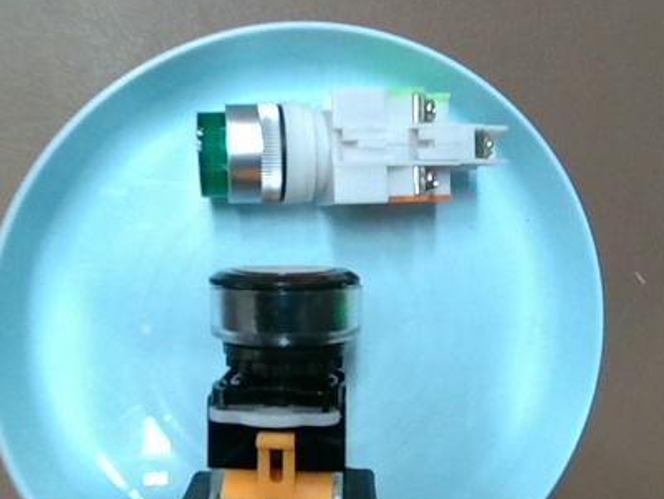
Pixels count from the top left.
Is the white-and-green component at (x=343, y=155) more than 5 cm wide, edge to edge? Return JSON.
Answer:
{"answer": false}
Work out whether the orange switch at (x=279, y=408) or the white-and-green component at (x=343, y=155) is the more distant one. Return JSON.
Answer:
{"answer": "white-and-green component"}
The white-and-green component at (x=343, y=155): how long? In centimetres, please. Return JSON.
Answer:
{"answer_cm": 7.9}
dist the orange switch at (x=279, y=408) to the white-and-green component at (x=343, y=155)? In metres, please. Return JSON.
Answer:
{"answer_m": 0.067}
